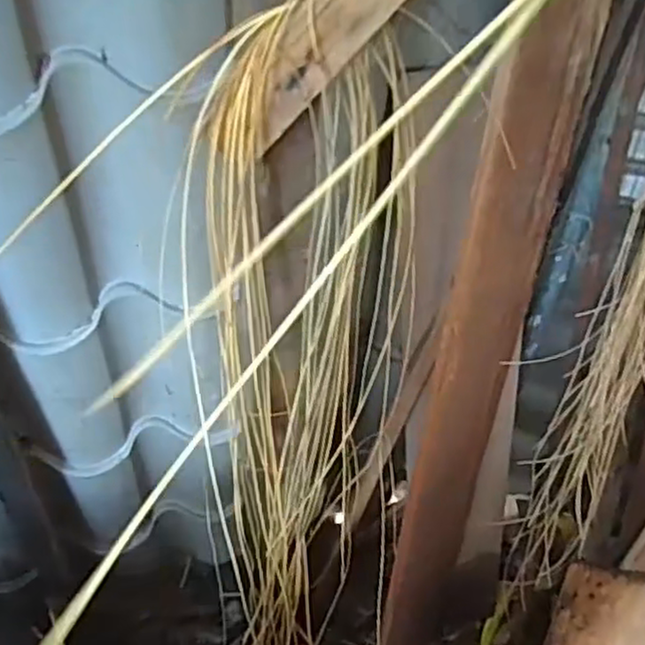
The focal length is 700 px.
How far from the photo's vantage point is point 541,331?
1.255 meters

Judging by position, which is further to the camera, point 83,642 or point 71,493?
point 83,642

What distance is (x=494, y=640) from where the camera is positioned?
1.460 meters

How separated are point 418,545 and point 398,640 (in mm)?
288

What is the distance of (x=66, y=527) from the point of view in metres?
1.196

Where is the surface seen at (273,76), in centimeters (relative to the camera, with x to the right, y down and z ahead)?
(-3.7, -18.5, 55.0)

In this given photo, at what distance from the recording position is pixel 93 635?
1354 millimetres

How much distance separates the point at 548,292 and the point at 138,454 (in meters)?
0.744

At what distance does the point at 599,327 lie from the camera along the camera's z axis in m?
0.980

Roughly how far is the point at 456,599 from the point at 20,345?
1085 mm

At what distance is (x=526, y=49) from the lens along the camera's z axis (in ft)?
2.521

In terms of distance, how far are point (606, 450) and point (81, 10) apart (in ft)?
2.979

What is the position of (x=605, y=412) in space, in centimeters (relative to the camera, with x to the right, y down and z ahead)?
(41.7, 13.6, 102.9)

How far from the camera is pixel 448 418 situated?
104.2 centimetres

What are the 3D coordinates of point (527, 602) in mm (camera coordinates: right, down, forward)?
(408, 561, 1359)

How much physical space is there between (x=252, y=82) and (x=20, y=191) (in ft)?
1.106

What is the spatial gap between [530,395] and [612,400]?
42.4cm

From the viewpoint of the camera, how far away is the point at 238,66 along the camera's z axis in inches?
20.94

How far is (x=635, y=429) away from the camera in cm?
116.8
